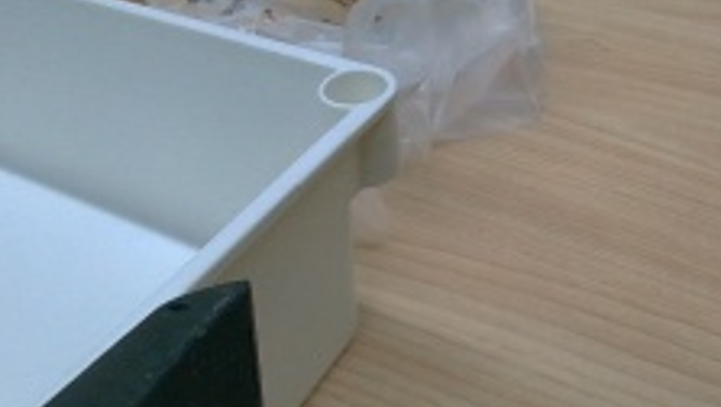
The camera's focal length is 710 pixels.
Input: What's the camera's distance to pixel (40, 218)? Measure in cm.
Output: Depth: 27.8 centimeters.
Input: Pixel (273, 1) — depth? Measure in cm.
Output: Roughly 39.3 centimeters.
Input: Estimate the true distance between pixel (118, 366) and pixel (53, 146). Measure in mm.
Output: Estimated: 221 millimeters.
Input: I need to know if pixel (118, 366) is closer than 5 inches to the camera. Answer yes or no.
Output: Yes
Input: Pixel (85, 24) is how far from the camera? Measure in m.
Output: 0.232 meters or so.
